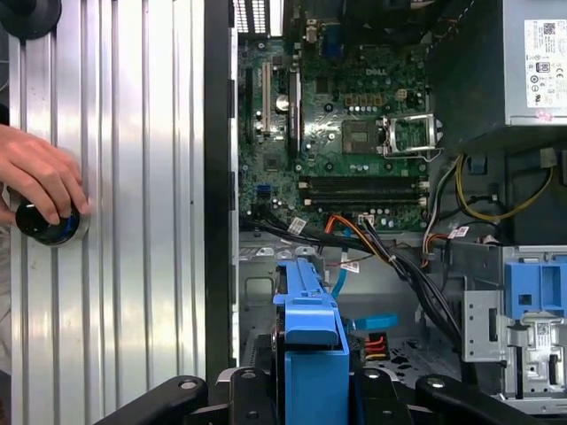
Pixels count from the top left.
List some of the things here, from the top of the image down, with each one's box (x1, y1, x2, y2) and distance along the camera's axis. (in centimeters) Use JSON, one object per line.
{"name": "metal power supply unit", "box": [428, 0, 567, 152], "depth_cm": 31.4}
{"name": "green computer motherboard", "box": [238, 22, 429, 233], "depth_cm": 44.3}
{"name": "black cable bundle", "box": [439, 196, 509, 221], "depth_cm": 45.0}
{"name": "black cable bundle", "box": [240, 207, 370, 253], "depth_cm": 40.3}
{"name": "black cable bundle", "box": [364, 220, 478, 385], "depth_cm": 34.2}

